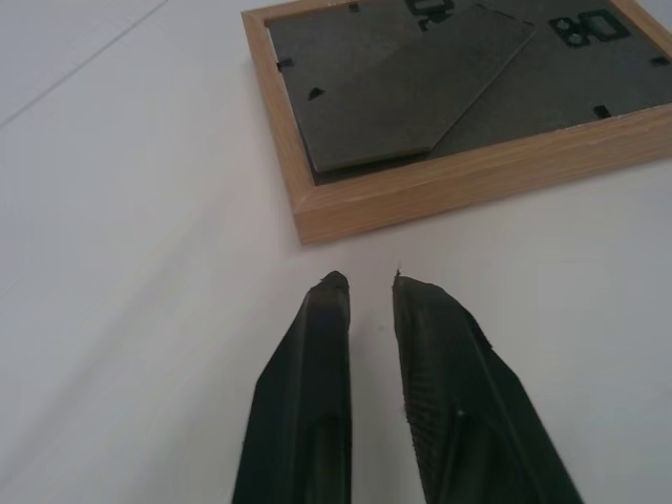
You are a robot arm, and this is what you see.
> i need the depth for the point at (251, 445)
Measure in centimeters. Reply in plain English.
From where the picture was taken, the point at (251, 445) is about 5.8 centimeters away.
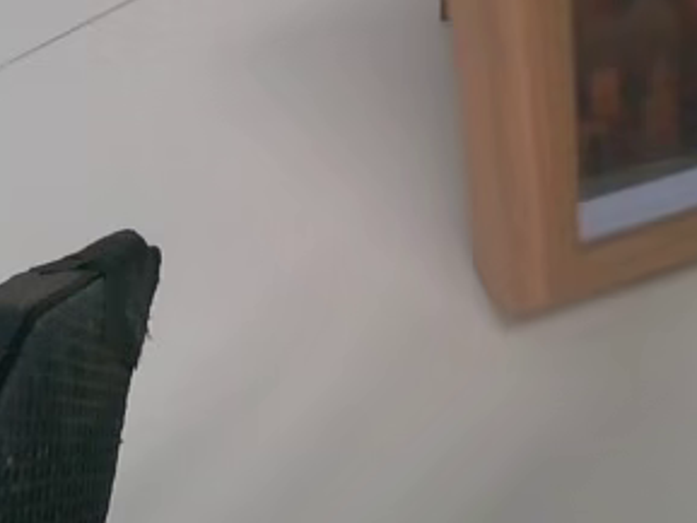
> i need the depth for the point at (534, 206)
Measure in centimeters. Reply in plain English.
From where the picture was taken, the point at (534, 206) is about 18.1 centimeters away.
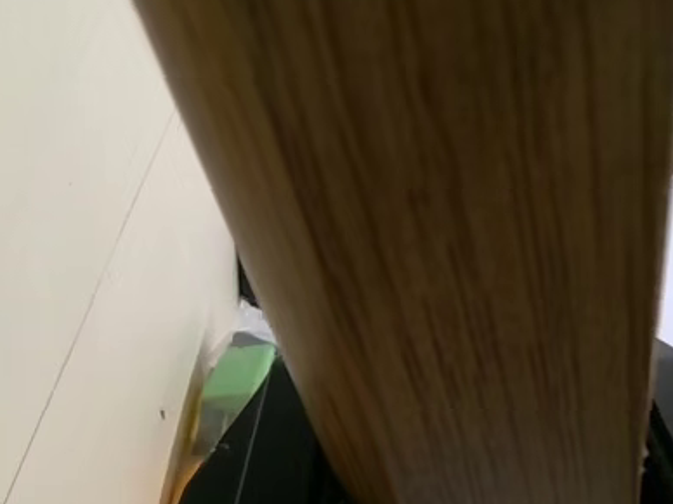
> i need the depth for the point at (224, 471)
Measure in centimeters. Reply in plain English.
From where the picture was taken, the point at (224, 471) is about 6.6 centimeters away.
